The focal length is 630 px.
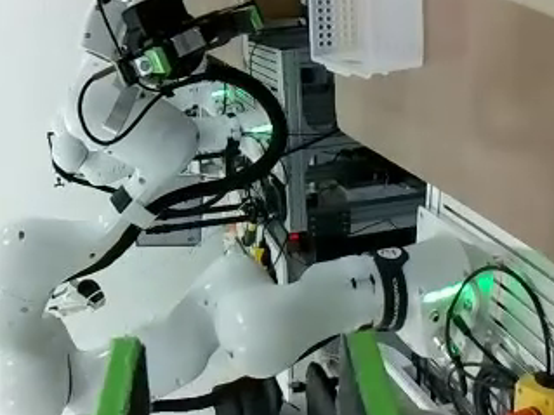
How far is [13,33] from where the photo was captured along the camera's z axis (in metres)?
3.875

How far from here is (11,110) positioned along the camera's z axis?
4014 millimetres

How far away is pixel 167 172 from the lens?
78.3 cm

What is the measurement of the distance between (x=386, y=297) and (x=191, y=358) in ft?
0.937

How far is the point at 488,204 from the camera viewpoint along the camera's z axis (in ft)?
2.064

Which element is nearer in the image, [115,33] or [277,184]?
[115,33]

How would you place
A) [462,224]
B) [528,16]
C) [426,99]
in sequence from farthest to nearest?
[462,224] → [426,99] → [528,16]

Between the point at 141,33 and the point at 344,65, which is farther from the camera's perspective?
the point at 344,65

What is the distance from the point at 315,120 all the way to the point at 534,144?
1449mm

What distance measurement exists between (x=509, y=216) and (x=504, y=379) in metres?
0.339

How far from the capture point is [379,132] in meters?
0.881

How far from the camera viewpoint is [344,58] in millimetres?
826

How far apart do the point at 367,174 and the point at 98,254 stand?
163.3 cm

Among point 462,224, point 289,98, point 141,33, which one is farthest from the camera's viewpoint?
point 289,98

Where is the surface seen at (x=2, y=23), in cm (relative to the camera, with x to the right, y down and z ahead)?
(-182.4, -124.5, 383.9)

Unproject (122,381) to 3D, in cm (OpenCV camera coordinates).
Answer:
(-3.2, 3.6, 12.6)

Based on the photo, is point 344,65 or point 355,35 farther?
point 355,35

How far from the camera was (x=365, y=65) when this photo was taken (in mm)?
763

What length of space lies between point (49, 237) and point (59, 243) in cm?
1.6

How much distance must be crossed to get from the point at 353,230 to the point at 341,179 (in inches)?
8.58

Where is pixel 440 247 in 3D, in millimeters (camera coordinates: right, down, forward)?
(243, 59, 919)

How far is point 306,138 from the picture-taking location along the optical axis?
1.919 m

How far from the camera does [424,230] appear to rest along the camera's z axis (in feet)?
3.367
